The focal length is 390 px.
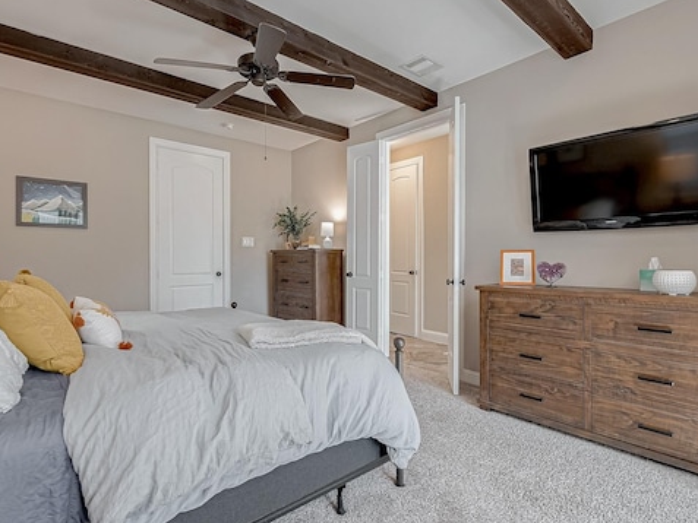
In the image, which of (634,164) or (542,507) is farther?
(634,164)

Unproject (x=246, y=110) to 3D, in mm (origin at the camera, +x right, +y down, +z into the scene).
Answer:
(-1061, -1555, 3943)

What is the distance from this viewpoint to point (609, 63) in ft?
9.16

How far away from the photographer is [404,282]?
5.80 m

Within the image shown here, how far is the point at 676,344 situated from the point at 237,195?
461 centimetres

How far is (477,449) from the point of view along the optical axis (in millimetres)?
2384

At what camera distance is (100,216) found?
400 cm

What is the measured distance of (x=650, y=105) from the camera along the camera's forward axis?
2627mm

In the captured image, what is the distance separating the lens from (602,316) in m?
2.43

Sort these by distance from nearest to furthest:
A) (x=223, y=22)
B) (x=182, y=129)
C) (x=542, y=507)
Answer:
(x=542, y=507) → (x=223, y=22) → (x=182, y=129)

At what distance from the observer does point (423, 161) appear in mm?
5515

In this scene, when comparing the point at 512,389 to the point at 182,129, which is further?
the point at 182,129

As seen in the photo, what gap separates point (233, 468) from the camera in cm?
132

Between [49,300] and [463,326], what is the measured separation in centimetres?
311

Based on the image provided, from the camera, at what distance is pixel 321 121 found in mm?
4613

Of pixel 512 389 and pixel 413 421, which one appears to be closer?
pixel 413 421

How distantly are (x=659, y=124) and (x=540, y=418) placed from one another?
196cm

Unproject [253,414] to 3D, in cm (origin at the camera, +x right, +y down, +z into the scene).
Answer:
(-34, 54, 138)

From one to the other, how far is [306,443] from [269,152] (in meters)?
4.71

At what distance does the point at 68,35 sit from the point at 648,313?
4174mm

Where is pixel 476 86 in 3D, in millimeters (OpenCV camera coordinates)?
(1113, -1546, 3510)

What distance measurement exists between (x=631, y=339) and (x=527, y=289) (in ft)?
2.03

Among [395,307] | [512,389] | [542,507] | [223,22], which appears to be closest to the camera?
[542,507]
